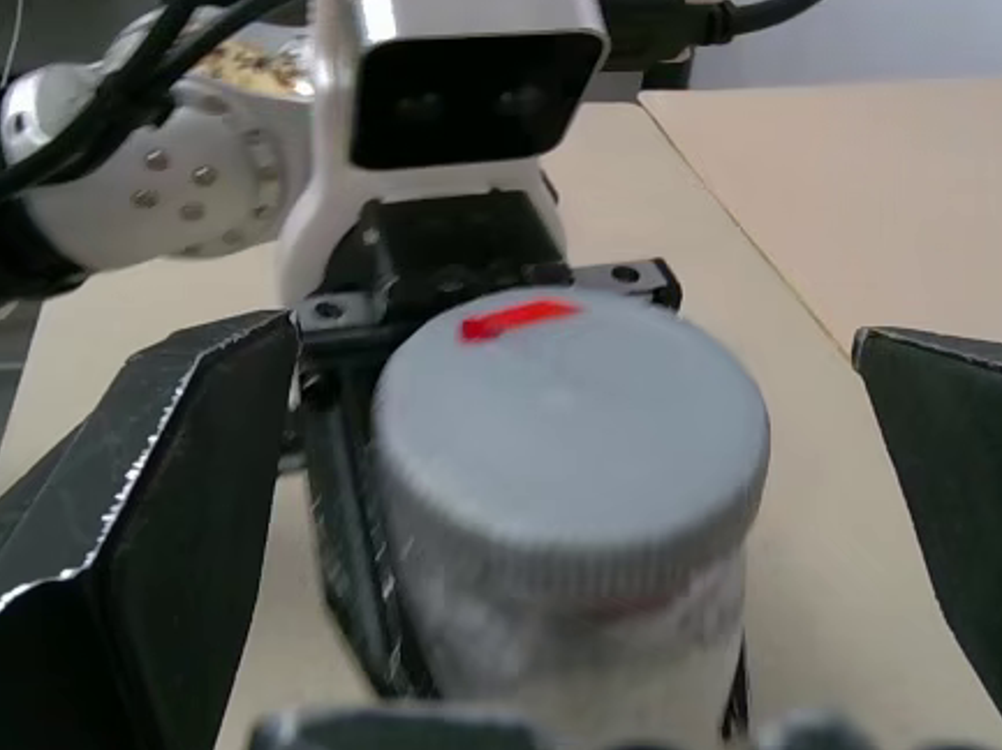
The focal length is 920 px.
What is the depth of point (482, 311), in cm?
12.8
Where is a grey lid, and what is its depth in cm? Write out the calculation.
Pixel: (572, 459)
Edge pixels: (378, 443), (767, 443)
Apparent span = 767 - 378 = 389 px
Physical span ~ 4.4 cm
Depth = focal length * physical span / apparent span = 920 * 4.4 / 389 = 10.4 cm
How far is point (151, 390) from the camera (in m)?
0.072
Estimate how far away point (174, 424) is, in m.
0.069
